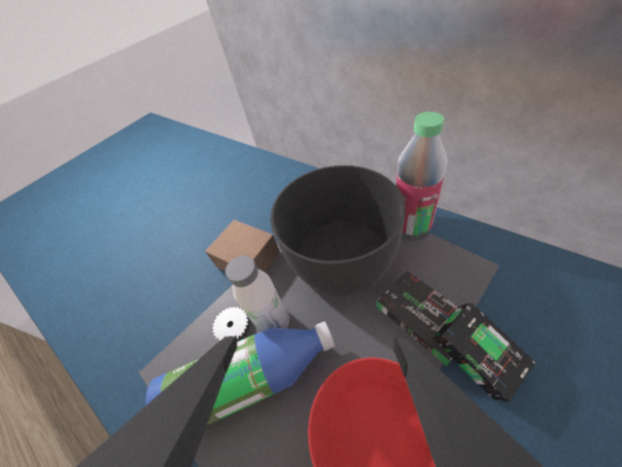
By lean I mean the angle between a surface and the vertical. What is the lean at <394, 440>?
Roughly 90 degrees
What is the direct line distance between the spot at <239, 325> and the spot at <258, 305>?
Roughly 4 inches
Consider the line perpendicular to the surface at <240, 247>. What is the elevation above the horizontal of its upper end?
Roughly 90 degrees
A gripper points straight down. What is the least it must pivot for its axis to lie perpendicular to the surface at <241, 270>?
Roughly 0 degrees
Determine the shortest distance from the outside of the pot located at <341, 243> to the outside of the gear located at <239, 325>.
Roughly 3 inches
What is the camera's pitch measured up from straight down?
Roughly 41 degrees
